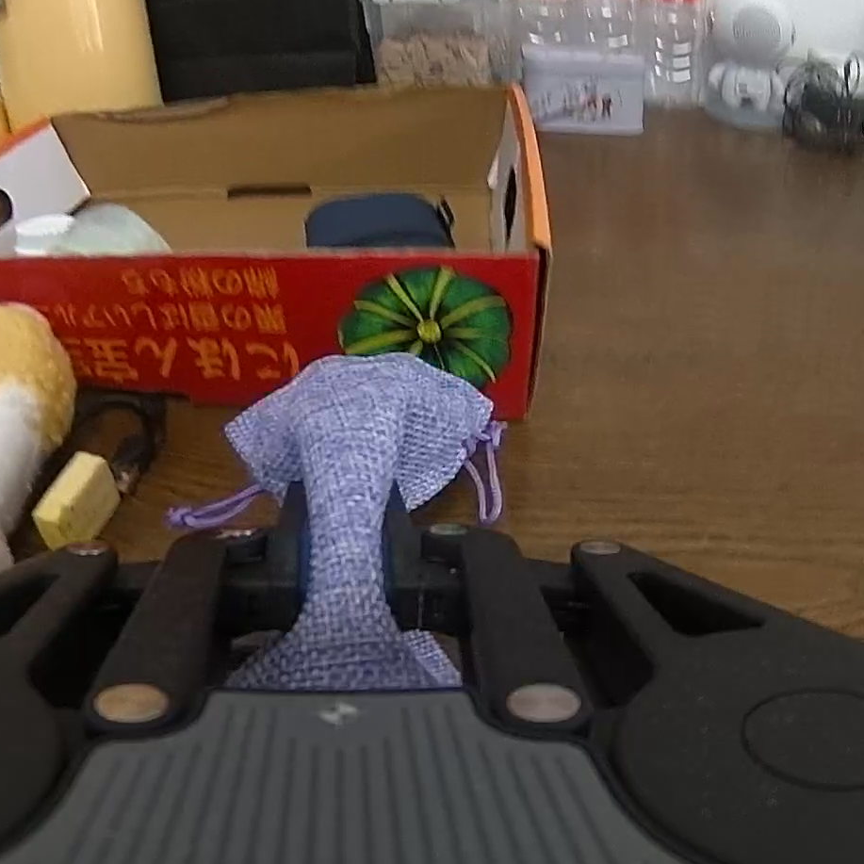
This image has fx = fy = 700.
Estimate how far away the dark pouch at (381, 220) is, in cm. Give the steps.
True span ≈ 7.7 cm
Endpoints: (304, 221), (453, 220)
Span in pixels = √((453 - 304)² + (221 - 220)²) = 149 px
Depth = focal length × true span / span in pixels = 700 × 7.7 / 149 = 36.2 cm
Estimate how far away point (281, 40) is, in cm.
58.9
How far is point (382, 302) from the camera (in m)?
0.23
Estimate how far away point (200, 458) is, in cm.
25.3
